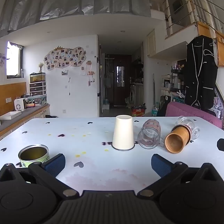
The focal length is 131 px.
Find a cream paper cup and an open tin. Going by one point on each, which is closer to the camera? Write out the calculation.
Cream paper cup: pixel (123, 133), depth ~ 41.4 cm
Open tin: pixel (33, 155), depth ~ 27.2 cm
Comparison: 27.2 < 41.4
Answer: open tin
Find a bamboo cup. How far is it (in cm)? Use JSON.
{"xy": [177, 140], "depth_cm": 41.2}
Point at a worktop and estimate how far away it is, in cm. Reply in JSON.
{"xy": [80, 122], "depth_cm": 69.3}
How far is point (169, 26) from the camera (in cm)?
122.6
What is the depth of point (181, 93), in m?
1.31
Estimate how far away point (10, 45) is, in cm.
169.0
